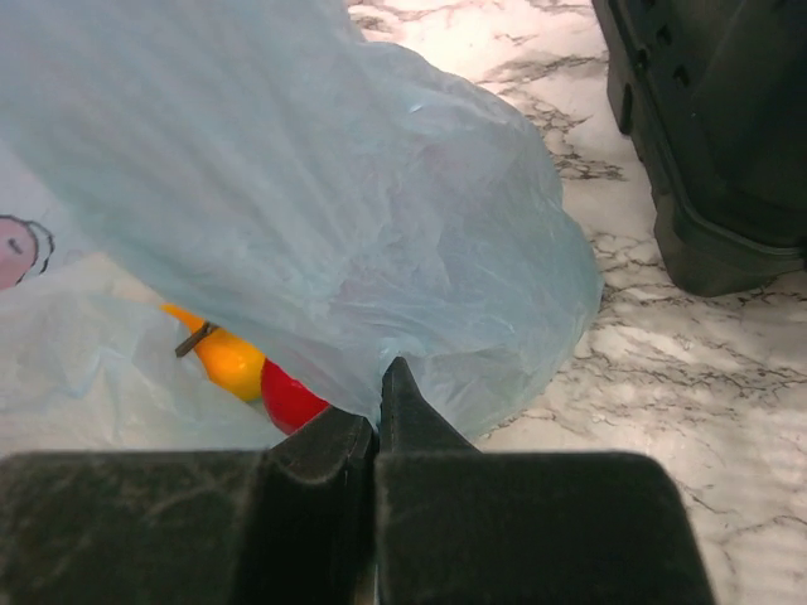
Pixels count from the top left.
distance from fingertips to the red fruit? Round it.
approximately 15 centimeters
